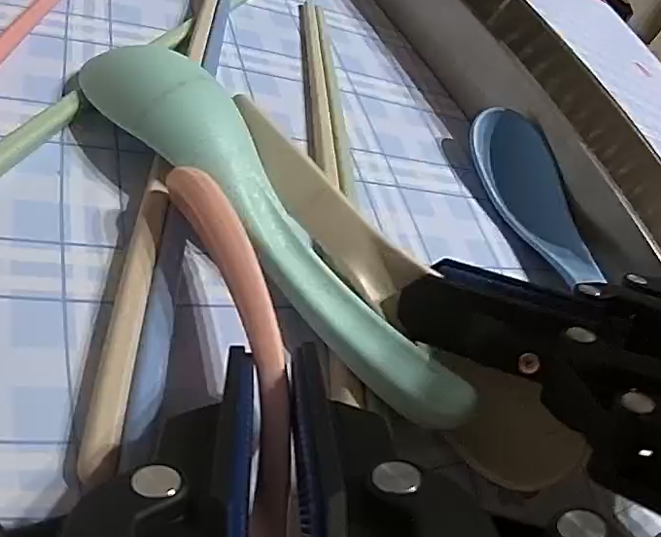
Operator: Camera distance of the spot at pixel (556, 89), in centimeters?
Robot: 31.8 cm
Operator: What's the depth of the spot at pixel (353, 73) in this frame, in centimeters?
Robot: 24.9 cm
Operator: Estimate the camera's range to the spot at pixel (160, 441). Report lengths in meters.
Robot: 0.092 m
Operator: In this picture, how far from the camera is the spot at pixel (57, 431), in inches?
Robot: 4.3 in
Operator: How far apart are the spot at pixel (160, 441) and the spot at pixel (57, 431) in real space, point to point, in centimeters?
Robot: 3.4 cm
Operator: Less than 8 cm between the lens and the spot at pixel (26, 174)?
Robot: no
